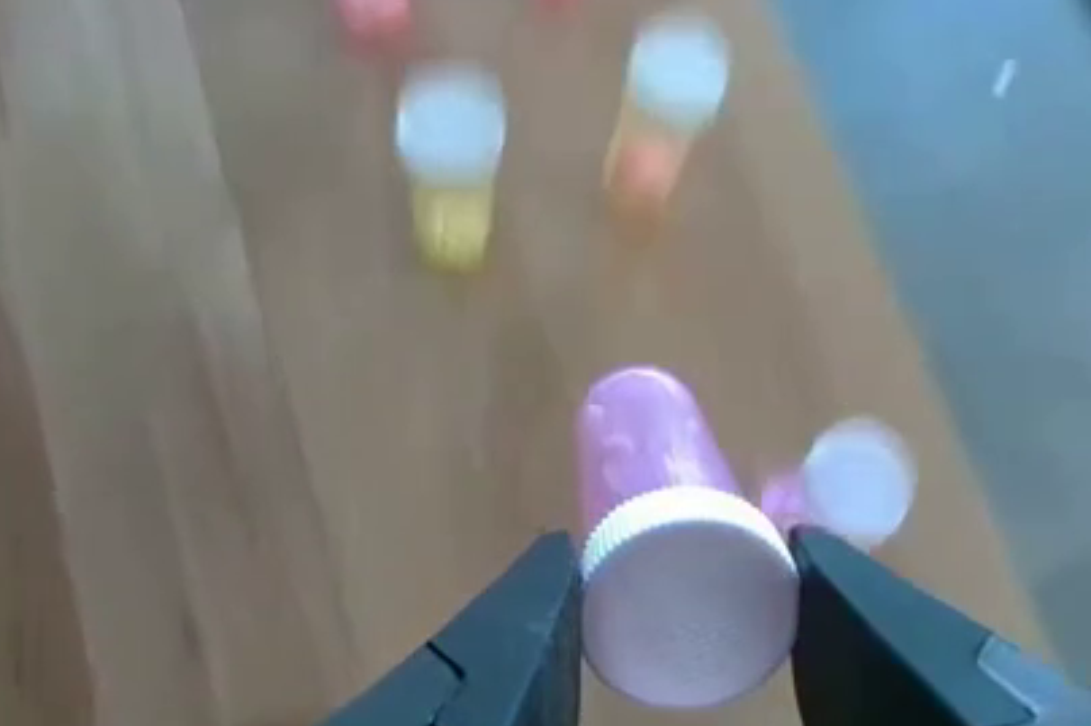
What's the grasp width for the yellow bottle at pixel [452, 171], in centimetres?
2 centimetres

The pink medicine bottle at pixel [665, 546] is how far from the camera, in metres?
0.10 metres

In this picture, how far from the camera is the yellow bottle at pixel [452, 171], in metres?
0.21 metres

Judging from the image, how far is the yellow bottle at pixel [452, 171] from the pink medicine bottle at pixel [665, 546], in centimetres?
15 centimetres

